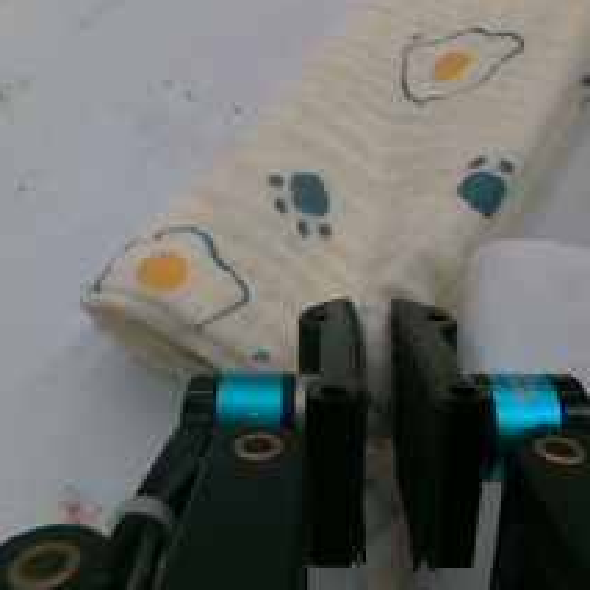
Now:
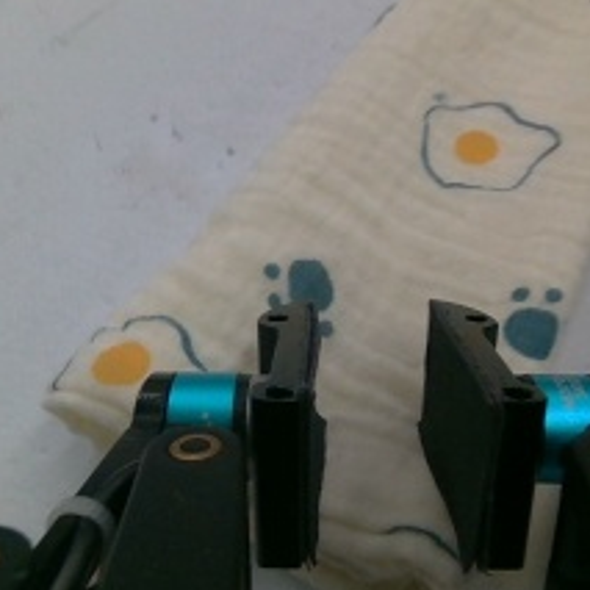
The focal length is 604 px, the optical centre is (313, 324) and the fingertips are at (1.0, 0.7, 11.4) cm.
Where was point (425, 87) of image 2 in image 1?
[402, 32]
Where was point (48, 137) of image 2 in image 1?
[73, 101]
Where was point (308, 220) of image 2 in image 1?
[305, 142]
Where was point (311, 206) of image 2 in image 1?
[307, 131]
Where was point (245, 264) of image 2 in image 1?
[252, 176]
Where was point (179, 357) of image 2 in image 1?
[208, 263]
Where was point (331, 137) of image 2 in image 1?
[320, 76]
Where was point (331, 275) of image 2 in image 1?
[326, 188]
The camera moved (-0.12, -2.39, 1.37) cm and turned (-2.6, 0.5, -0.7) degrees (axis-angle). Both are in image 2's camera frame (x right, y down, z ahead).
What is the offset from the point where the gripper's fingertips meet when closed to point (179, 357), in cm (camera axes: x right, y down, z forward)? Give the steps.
Same point in image 1: (208, 263)
Lens distortion: small
With the camera's turn undone = (208, 263) rotated by (2.6, -0.5, 0.7) degrees = (203, 234)
Disparity in y = 234 - 357 = -123 px
Pixels from centre = 234 - 324 = -90 px
Depth = (focal length × move down - pixels from centre × move ahead) / disparity = (604 × (-2.39) - (-90) × 1.37) / (-123) = (-1443.56 - (-123.3)) / (-123) = -1320.26 / (-123) = 10.7 cm
Right of the camera = (x - centre x) × depth / focal length = (179 - 313) × 10.7 / 604 = -2.4 cm
Down from the camera = (y - centre y) × depth / focal length = (357 - 324) × 10.7 / 604 = 0.6 cm
From the fingertips = (right, down, depth) - fingertips = (-2.4, 0.6, 10.7) - (1.0, 0.7, 11.4) = (-3.4, -0.1, -0.7) cm
Between the fingers? maybe
